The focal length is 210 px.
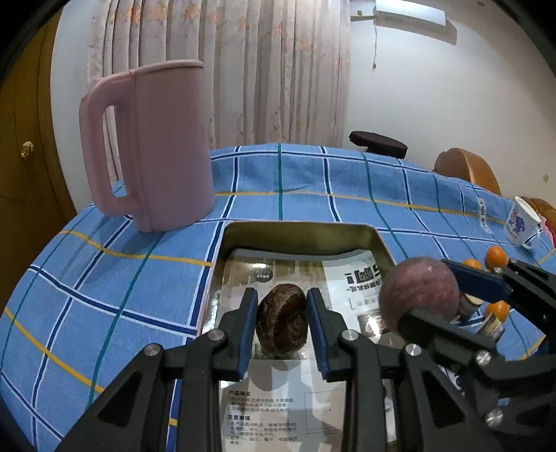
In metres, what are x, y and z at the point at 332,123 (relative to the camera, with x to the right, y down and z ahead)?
(0.559, -1.226, 1.980)

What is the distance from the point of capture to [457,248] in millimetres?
250

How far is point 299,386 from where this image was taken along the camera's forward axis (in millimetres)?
124

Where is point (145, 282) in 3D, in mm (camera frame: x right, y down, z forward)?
(-138, 44, 184)

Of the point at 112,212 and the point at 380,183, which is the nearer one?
the point at 112,212

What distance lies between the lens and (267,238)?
0.212 metres

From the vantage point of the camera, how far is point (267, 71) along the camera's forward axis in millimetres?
984

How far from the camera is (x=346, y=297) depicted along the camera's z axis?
18.7cm

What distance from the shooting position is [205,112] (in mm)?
231

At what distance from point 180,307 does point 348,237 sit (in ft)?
0.577

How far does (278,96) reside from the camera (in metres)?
1.110

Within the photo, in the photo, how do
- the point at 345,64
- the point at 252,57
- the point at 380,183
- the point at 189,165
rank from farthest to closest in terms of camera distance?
the point at 345,64, the point at 252,57, the point at 380,183, the point at 189,165

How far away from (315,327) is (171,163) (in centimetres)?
23.0

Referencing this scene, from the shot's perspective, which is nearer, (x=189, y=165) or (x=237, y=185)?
(x=189, y=165)

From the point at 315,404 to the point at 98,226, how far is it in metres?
0.331

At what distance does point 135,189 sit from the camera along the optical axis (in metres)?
0.211

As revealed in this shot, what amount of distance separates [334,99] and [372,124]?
1.999ft

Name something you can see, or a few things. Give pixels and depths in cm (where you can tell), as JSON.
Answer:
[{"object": "pink jug", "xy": [163, 146], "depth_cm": 20.0}, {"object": "blue checked cloth", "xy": [104, 278], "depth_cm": 17.6}, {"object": "paper-lined tin", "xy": [299, 233], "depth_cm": 20.9}, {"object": "white mug", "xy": [520, 226]}, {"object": "brown fruit", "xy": [282, 325], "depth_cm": 10.9}]
